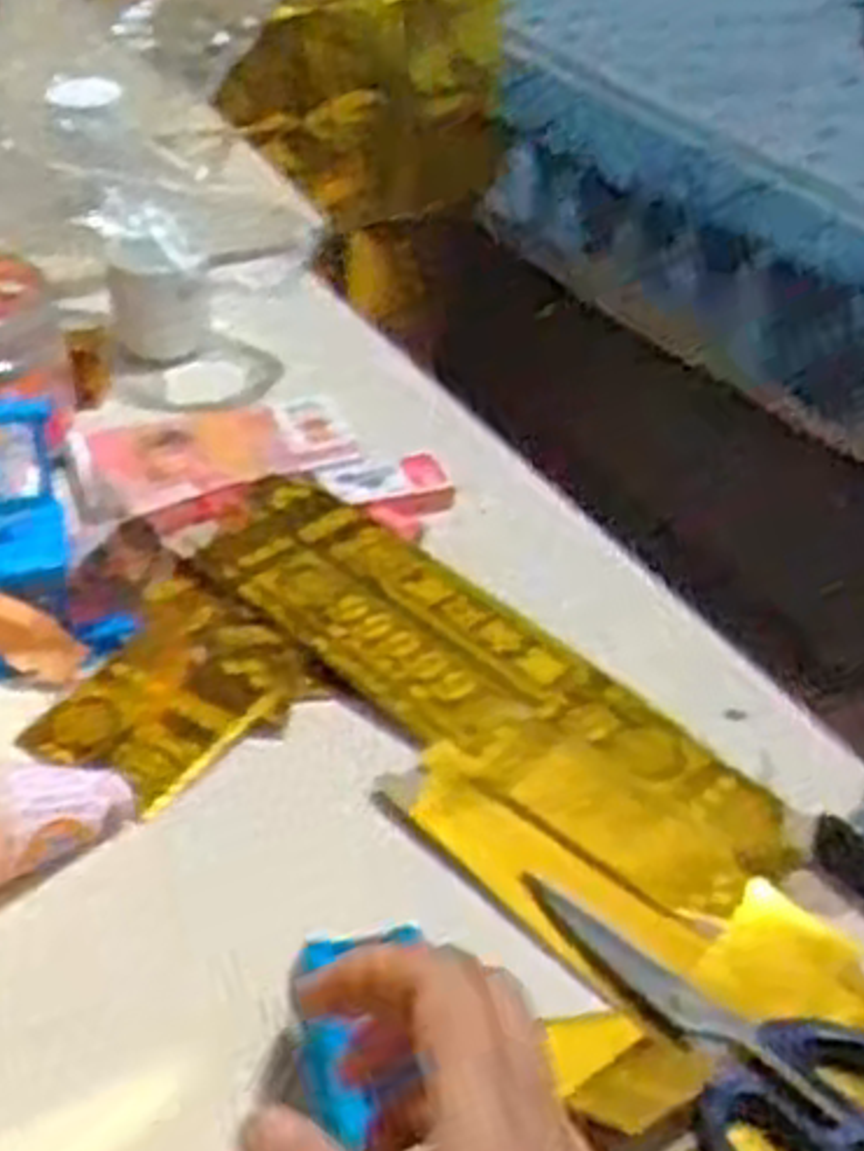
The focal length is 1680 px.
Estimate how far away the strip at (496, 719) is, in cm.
77.2
